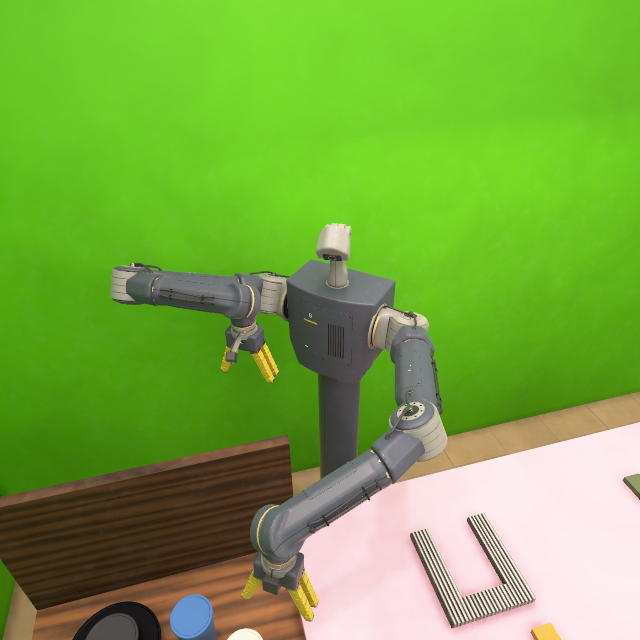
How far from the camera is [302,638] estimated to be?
1.273 meters

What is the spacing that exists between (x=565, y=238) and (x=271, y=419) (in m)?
1.555

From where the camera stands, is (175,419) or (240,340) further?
(175,419)

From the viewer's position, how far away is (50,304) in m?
1.725

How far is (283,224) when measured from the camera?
1.791 m

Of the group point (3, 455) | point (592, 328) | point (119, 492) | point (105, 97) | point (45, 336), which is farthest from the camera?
point (592, 328)

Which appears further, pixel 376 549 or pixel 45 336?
pixel 45 336

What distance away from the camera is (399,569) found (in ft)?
4.527

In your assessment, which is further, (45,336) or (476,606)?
(45,336)

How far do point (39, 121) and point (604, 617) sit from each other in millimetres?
2029

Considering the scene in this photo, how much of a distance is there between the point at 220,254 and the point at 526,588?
1.395 m

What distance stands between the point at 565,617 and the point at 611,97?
1763mm

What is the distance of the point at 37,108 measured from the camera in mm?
1394

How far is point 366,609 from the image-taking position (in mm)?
1295

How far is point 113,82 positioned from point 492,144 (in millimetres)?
1298

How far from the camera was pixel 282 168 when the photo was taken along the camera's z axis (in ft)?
5.499

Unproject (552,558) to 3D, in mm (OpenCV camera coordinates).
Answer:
(656, 673, 1399)

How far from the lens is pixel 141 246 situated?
5.565ft

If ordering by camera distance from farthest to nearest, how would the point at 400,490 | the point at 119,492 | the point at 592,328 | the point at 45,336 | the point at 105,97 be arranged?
the point at 592,328, the point at 45,336, the point at 400,490, the point at 105,97, the point at 119,492

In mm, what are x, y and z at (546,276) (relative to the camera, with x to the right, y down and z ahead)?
(1044, -201, 2287)

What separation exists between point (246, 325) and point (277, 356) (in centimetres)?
88.6

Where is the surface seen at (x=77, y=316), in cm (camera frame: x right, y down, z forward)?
(-86.8, -1.3, 177.7)

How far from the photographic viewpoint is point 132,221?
1.641 m
